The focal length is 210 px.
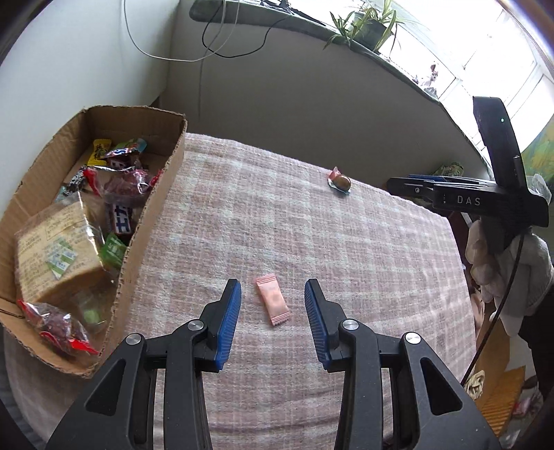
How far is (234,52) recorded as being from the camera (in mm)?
424

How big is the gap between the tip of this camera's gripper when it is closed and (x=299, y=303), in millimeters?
92

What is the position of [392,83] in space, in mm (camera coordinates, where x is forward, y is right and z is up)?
(467, 370, 453)

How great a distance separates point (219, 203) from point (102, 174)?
5.15 inches

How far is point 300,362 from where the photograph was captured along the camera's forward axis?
6.91 inches

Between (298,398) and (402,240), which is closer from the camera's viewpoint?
(298,398)

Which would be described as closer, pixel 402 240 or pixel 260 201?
pixel 260 201

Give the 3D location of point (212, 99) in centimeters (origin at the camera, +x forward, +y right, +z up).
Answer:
(54.8, -18.5, 40.0)

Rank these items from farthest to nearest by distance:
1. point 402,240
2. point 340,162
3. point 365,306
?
point 340,162
point 402,240
point 365,306

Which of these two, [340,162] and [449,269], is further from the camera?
[340,162]

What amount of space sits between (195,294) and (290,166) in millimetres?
216

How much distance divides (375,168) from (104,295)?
3.007ft

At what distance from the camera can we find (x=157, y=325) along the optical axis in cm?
15.1

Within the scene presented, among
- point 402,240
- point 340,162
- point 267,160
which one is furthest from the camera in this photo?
point 340,162

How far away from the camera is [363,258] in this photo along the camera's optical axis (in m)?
0.266

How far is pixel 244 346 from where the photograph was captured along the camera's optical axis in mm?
168

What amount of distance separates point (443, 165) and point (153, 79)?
1137mm

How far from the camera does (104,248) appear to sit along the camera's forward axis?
0.131 metres

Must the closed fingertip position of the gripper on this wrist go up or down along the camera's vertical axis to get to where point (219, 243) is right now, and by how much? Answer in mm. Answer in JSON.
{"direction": "up", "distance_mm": 21}

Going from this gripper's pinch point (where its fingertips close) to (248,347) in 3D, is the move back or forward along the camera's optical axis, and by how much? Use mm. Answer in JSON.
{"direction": "forward", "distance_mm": 38}

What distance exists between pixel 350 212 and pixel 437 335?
0.264 meters

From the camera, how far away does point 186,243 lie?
0.198 metres

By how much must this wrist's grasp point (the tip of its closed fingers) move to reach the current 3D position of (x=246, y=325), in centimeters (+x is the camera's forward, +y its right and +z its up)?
(5.0, -2.4, -5.3)

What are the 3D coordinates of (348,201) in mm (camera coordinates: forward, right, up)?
(307, 114, 43)

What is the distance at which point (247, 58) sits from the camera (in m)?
0.443

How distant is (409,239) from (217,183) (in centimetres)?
32.6

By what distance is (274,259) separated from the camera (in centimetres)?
22.3
